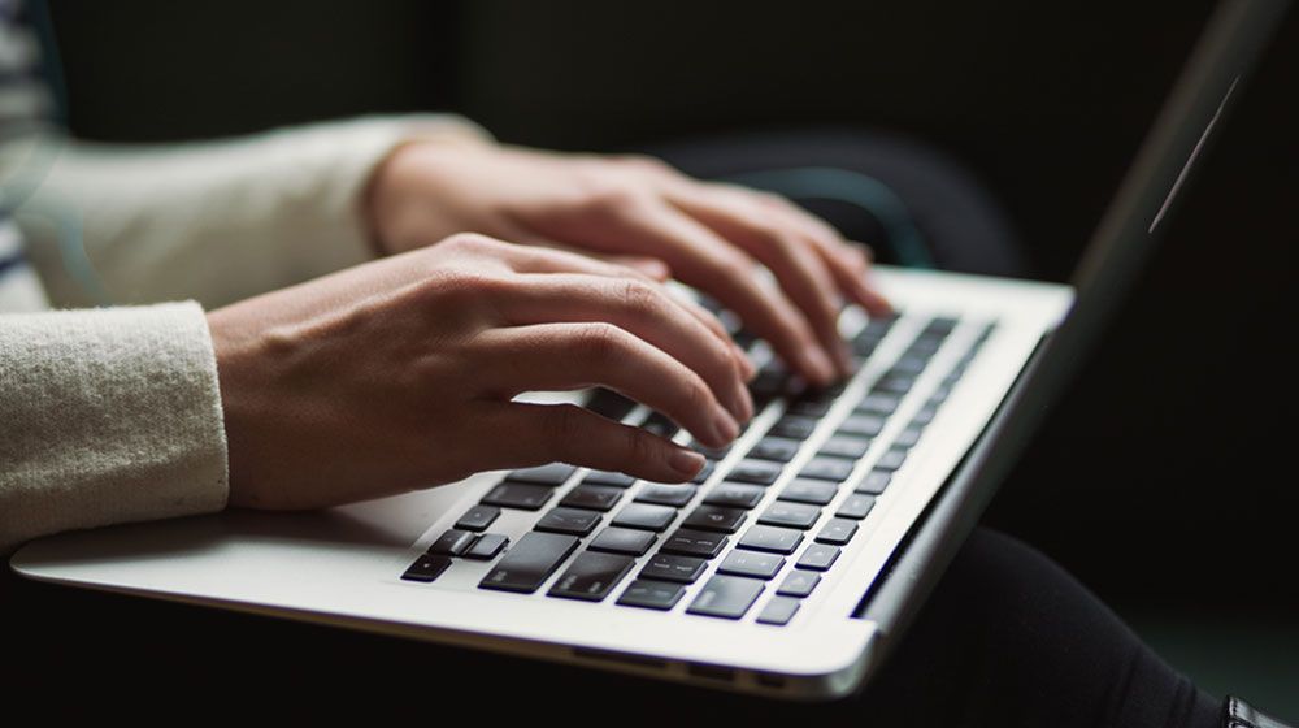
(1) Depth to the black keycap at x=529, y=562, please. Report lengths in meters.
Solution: approximately 0.552m
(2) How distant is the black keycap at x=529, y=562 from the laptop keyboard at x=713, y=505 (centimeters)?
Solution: approximately 6.6cm
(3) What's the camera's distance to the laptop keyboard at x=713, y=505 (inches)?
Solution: approximately 23.2in
